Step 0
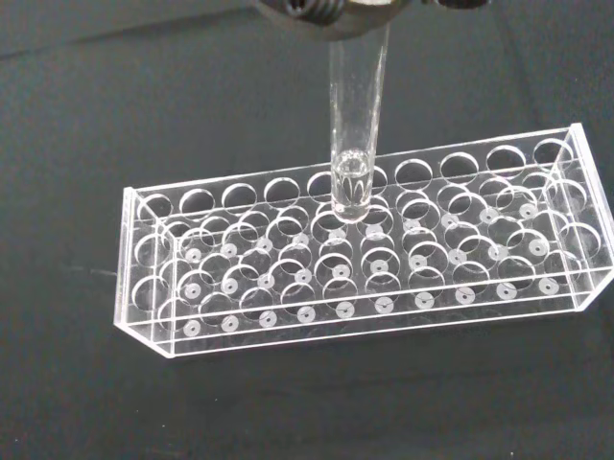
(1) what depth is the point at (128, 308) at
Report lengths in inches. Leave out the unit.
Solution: 12.0
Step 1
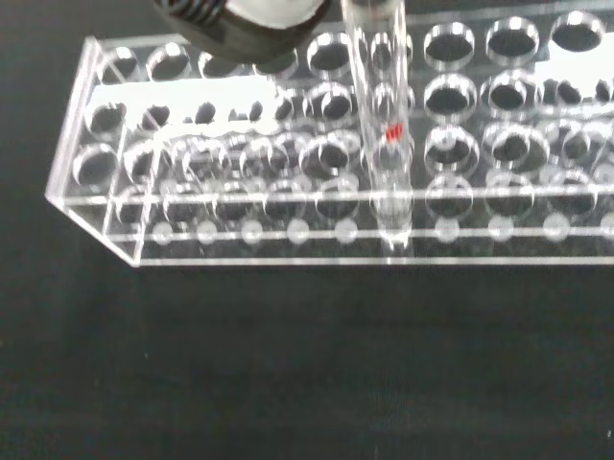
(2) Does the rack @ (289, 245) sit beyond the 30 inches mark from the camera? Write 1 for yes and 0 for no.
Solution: 0
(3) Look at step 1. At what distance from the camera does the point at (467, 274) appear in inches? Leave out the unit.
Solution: 10.8
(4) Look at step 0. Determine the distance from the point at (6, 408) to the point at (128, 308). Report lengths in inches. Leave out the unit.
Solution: 5.3
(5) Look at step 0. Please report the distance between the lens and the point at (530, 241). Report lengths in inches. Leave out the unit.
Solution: 13.7
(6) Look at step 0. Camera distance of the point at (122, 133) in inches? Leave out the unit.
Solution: 17.5
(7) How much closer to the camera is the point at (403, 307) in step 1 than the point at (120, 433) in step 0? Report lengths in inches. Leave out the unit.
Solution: 3.0
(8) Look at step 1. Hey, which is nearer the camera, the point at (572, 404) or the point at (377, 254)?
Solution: point at (572, 404)
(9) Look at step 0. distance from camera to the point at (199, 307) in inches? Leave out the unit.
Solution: 14.3
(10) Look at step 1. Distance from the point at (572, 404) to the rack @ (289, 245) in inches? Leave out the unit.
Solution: 5.7
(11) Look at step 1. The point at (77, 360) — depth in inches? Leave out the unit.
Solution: 11.6
